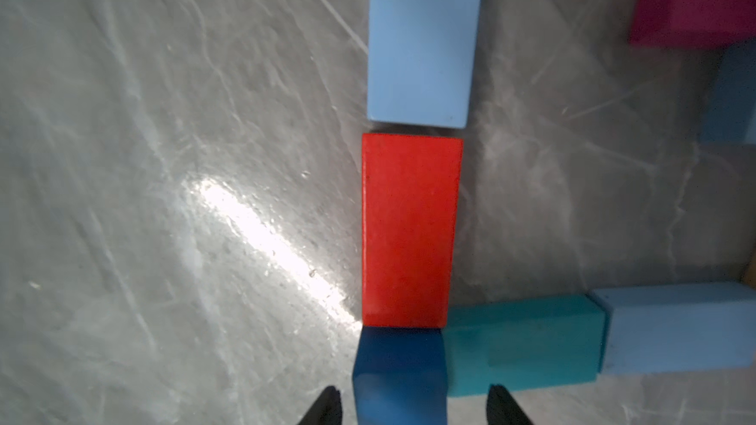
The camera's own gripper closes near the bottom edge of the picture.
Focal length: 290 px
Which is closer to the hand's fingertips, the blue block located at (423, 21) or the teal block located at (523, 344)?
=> the teal block
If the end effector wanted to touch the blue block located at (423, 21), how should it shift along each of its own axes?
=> 0.2 inches to the right; 4.0 inches up; 1.1 inches forward
